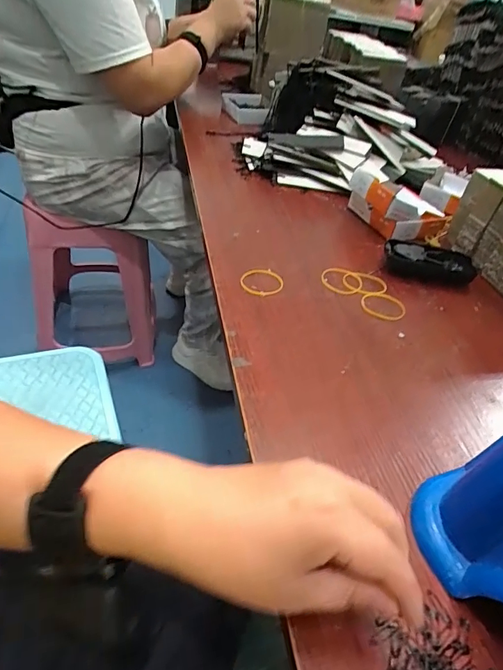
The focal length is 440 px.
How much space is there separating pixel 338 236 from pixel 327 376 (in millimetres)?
293

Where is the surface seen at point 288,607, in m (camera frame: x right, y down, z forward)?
(0.018, 0.131, 0.215)

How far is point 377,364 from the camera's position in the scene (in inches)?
16.65

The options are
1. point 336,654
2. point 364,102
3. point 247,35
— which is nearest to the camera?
point 336,654

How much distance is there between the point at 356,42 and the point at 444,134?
1.653 feet

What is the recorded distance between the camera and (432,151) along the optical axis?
2.557 ft

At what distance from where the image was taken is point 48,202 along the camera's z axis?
1013mm

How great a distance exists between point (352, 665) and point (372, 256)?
1.513 ft

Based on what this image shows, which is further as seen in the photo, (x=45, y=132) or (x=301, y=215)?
(x=45, y=132)

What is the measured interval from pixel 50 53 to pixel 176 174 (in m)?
0.312

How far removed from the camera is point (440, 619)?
259 mm

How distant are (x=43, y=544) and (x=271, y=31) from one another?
1.051m

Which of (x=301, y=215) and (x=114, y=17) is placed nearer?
(x=301, y=215)

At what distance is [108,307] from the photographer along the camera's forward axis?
1.608 metres

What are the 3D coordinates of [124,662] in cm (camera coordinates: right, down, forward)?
(-8.9, 22.8, 31.0)

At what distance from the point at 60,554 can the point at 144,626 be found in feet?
0.353

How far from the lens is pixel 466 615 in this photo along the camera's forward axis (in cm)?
26.4

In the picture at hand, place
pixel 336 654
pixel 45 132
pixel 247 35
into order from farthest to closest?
pixel 247 35
pixel 45 132
pixel 336 654

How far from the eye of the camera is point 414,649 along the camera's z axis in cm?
24.3

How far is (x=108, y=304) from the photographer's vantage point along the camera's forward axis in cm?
165.8

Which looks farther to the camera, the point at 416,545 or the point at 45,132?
the point at 45,132

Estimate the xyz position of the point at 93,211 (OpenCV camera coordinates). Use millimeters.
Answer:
(-356, -278, 1003)

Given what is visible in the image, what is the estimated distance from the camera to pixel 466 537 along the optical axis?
275mm
